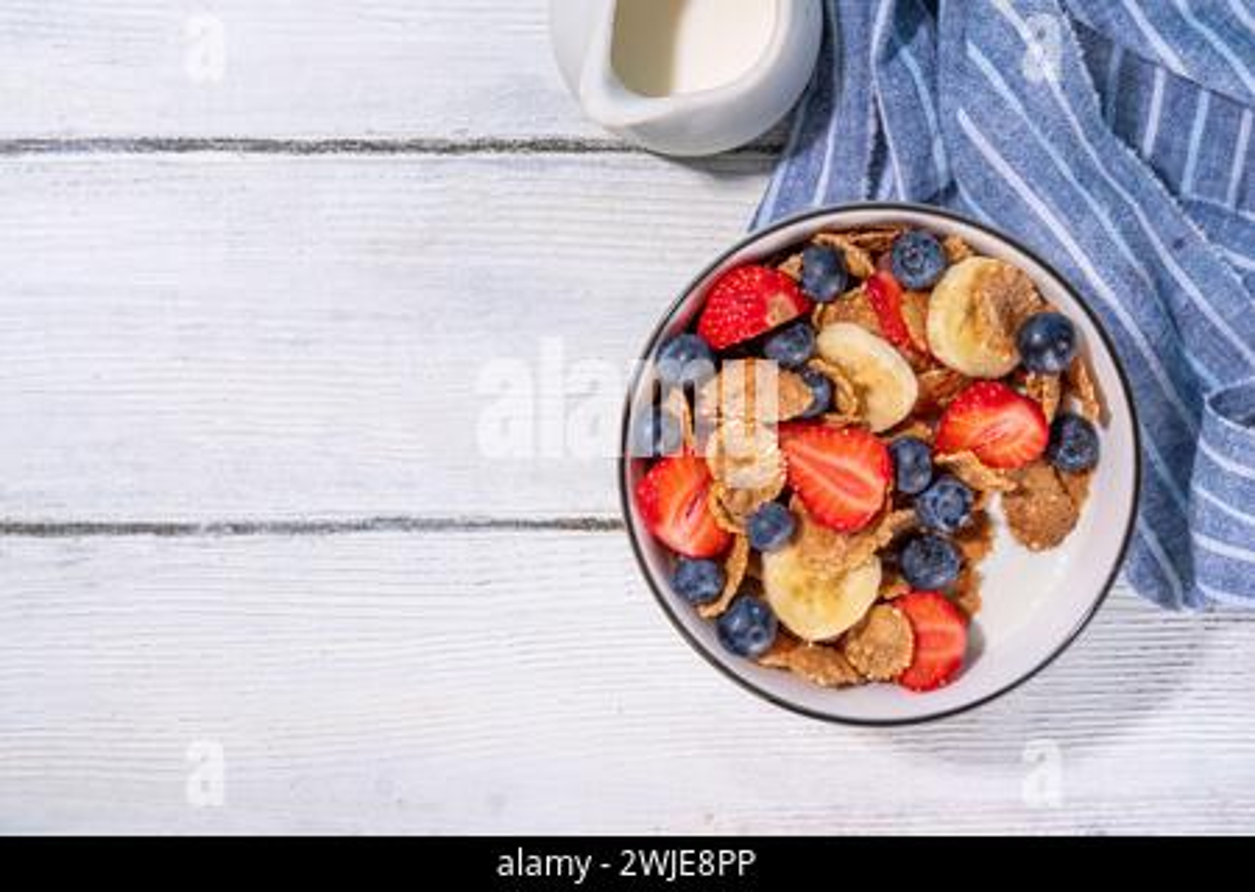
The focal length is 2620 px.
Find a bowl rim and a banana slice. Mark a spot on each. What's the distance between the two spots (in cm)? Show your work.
Bowl rim: pixel (667, 603), depth ≈ 73.6 cm
Banana slice: pixel (818, 595), depth ≈ 73.8 cm
Gap across the image ≈ 4.3 cm
Depth gap = 73.8 - 73.6 = 0.2 cm
Total distance = √(gap across the image² + depth gap²) = √(4.3² + 0.2²) = 4.3 cm
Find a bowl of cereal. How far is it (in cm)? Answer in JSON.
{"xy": [877, 461], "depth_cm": 72.2}
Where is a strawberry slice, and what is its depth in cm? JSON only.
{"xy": [994, 425], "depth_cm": 72.9}
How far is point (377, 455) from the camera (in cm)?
81.0
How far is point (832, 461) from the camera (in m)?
0.72
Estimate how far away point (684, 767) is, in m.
0.81
